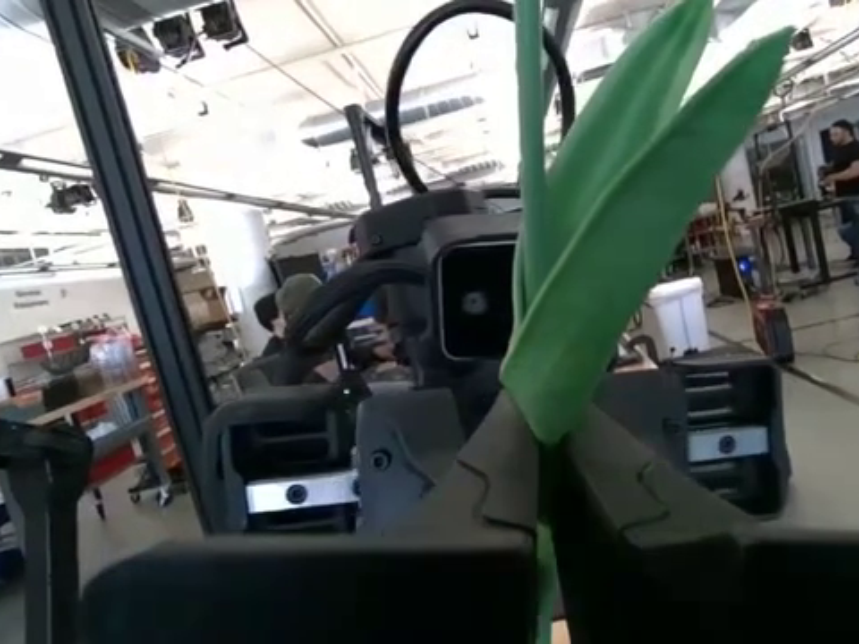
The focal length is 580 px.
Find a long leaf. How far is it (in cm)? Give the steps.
Pixel: (623, 242)
Opposite edges: (602, 198), (676, 241)
Size in the image = sqrt((676 - 602)^2 + (241 - 198)^2) = 86 px
Physical size ≈ 1.2 cm
Depth = focal length * physical size / size in the image = 580 * 1.2 / 86 = 8.1 cm
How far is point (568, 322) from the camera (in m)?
0.085
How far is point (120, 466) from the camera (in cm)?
390.8
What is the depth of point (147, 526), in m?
3.736
